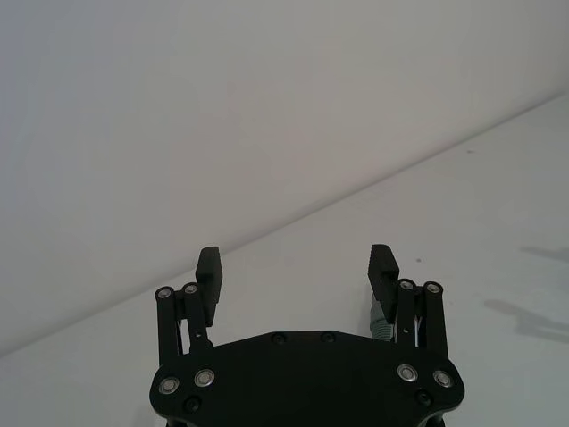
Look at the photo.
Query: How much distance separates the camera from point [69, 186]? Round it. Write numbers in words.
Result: thirty centimetres
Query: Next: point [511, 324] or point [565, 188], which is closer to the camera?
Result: point [511, 324]
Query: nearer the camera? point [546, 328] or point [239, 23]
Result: point [546, 328]
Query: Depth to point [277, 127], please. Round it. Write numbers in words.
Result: forty centimetres
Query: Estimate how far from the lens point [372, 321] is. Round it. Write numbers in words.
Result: twenty-eight centimetres
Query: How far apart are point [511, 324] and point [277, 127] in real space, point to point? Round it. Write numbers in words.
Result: twenty-nine centimetres
